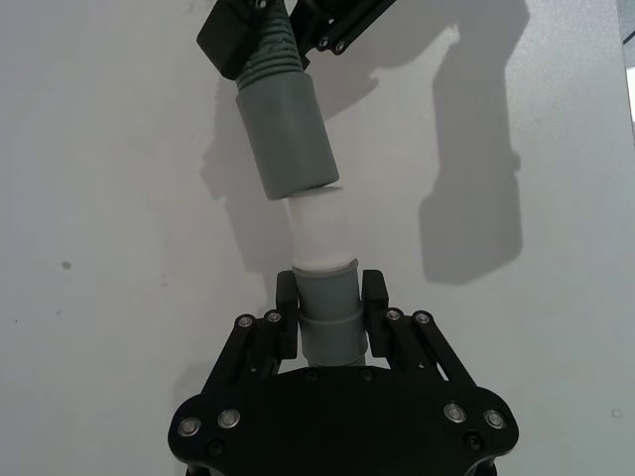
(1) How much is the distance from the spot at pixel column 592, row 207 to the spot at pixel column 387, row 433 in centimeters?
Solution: 17.0 centimetres.
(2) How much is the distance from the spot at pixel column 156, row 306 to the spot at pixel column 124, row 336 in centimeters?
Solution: 2.7 centimetres.
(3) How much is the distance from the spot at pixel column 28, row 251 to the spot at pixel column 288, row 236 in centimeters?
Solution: 15.2 centimetres.
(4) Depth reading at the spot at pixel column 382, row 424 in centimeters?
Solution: 9.7 centimetres.
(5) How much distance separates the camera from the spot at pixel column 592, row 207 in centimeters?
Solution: 19.4 centimetres.
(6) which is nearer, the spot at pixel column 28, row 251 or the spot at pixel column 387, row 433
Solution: The spot at pixel column 387, row 433.
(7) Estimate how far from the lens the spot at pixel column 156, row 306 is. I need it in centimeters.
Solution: 22.3 centimetres.
